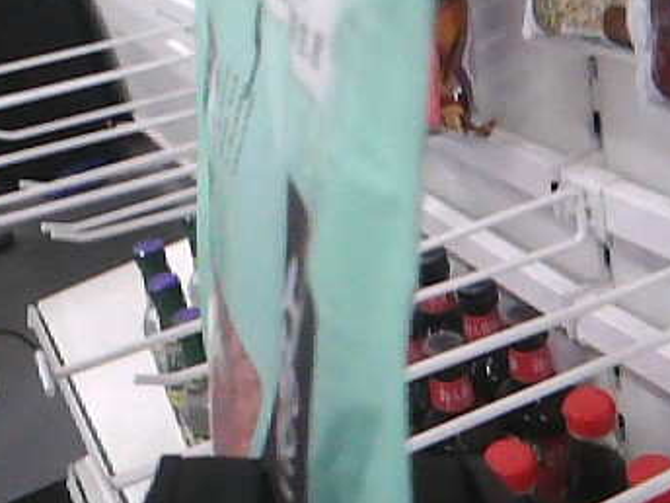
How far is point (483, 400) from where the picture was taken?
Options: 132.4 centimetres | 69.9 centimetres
69.9 centimetres
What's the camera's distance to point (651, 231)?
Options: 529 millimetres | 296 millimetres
529 millimetres
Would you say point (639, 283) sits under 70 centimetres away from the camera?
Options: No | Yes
Yes
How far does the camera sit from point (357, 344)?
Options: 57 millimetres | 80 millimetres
80 millimetres
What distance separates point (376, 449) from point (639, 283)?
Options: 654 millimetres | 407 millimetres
407 millimetres
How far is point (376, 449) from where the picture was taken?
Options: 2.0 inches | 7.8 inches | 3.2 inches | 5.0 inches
3.2 inches
